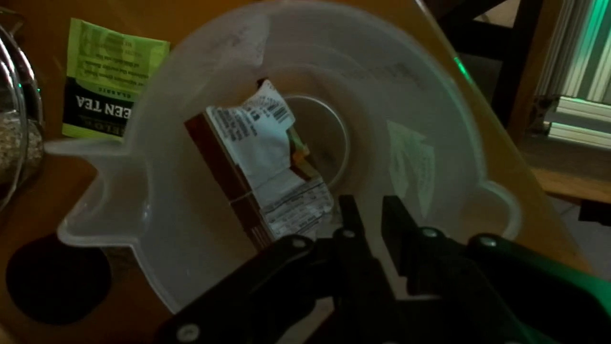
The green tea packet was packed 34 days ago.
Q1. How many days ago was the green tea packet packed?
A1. 34 days

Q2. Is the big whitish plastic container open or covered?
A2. Open

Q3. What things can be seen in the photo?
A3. Whitish plastic container, crumpled packaging, green tea packet, wire-framed object, dark round object, black gripper

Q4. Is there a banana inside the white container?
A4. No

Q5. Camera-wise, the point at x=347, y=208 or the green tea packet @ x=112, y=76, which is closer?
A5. The point at x=347, y=208

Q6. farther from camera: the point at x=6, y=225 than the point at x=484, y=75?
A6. No

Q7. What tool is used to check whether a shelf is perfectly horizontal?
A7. A spirit level

